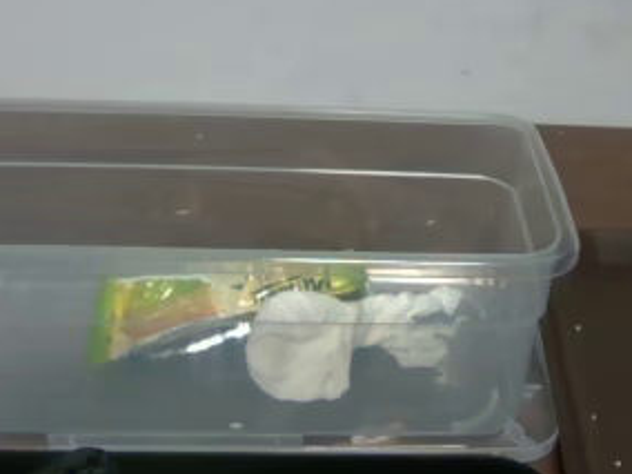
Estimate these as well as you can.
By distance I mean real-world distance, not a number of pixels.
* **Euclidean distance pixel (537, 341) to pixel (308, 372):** 0.121 m
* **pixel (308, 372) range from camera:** 0.290 m
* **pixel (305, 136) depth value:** 0.370 m
